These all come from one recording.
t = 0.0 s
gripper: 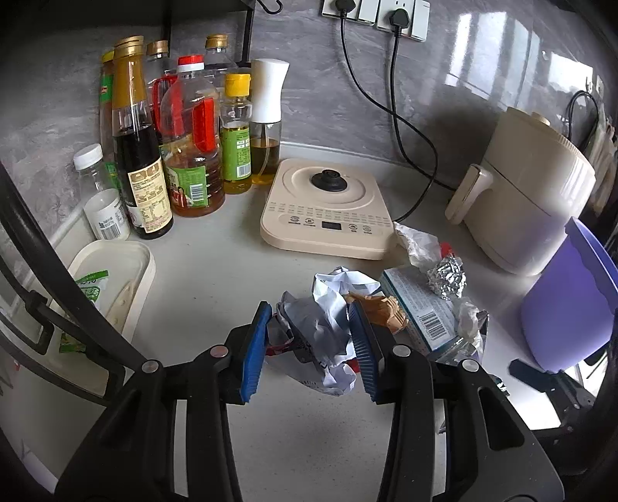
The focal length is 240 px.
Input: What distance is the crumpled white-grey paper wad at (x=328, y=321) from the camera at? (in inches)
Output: 4.1 inches.
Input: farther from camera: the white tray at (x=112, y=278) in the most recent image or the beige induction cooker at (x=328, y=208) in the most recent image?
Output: The beige induction cooker.
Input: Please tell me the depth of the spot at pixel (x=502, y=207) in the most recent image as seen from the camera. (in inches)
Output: 10.9 inches.
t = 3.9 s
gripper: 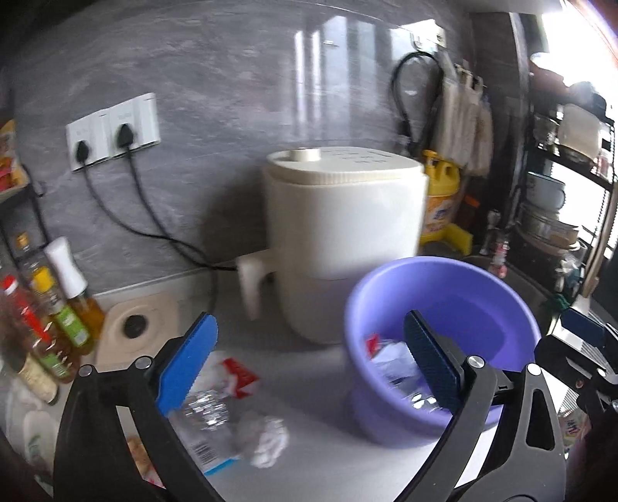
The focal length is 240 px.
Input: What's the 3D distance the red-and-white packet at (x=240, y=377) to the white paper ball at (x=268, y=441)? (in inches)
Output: 4.0 inches.
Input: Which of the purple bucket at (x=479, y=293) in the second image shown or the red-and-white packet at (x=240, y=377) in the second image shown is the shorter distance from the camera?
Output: The purple bucket.
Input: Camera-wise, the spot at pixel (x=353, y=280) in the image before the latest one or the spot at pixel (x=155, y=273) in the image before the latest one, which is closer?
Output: The spot at pixel (x=353, y=280) in the image before the latest one.
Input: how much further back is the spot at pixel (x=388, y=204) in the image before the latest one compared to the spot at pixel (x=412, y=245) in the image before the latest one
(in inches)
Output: 5.6 inches.
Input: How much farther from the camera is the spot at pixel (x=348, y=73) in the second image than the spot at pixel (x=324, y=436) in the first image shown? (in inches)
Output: 8.7 inches.
